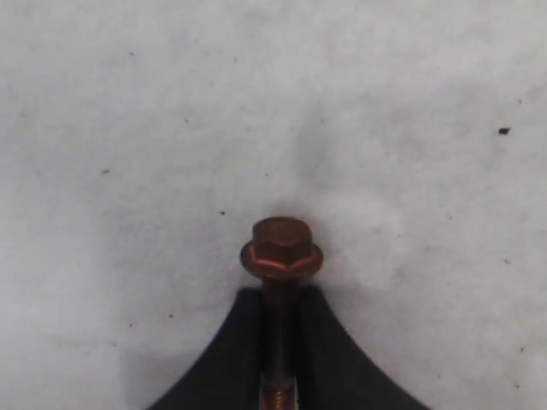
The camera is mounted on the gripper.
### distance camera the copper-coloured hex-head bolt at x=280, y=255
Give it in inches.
3.9 in.

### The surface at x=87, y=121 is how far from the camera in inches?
4.0 in.

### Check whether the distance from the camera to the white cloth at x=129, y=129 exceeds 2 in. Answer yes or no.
Yes.

